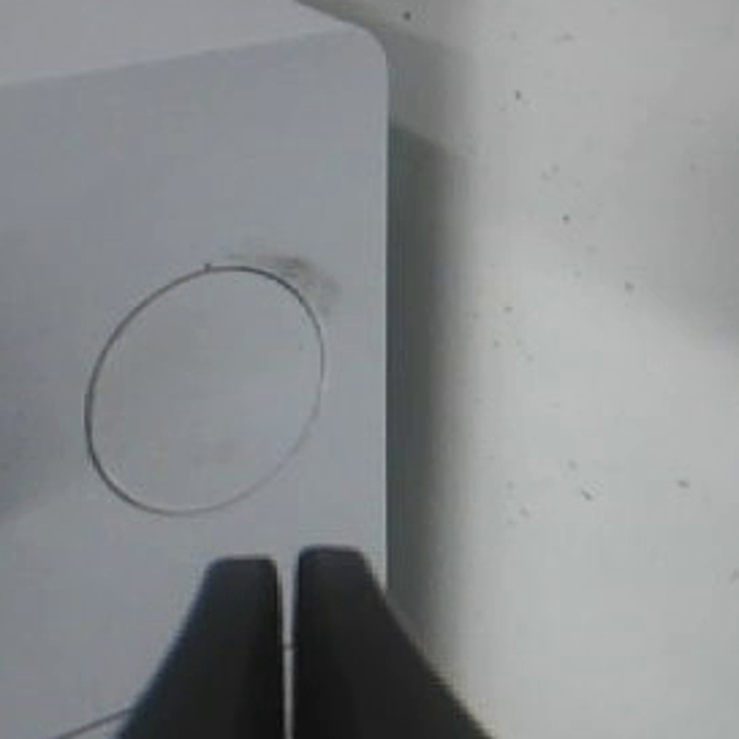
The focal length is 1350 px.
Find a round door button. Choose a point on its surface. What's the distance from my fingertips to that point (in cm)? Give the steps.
Where the fingertips would meet: at (259, 652), depth ≈ 12.0 cm
Round door button: at (207, 392), depth ≈ 17.5 cm
Forward = object depth - fingertip depth = 17.5 - 12.0 = 5.5 cm
Right of the fingertips ≈ -0.7 cm
Down from the fingertips ≈ -1.9 cm
Distance = √(forward² + right² + down²) = √(5.5² + (-0.7)² + (-1.9)²) = 5.9 cm
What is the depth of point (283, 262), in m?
0.175
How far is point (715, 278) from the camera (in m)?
0.152
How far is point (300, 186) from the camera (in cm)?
17.2
